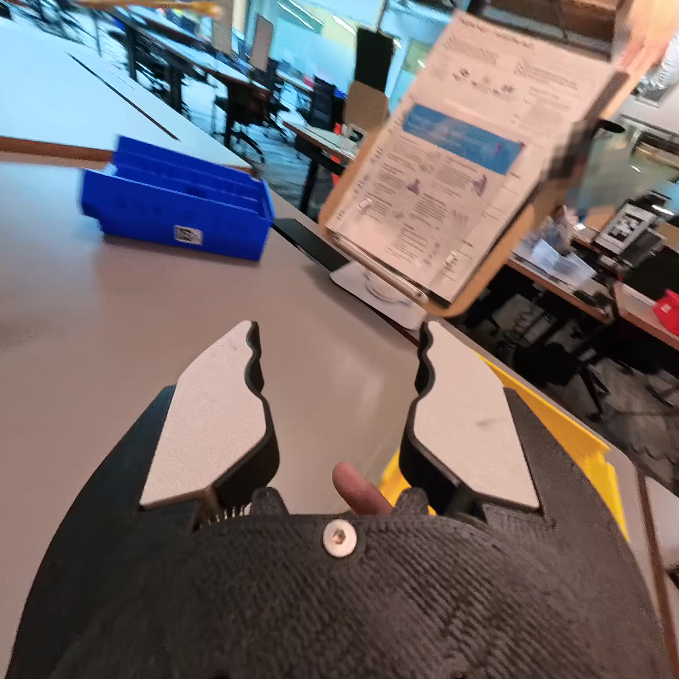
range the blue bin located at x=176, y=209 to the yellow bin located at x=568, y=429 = 68.1 centimeters
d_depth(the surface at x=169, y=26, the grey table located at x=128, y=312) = 265.0 centimeters
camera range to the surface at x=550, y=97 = 46.1 centimeters
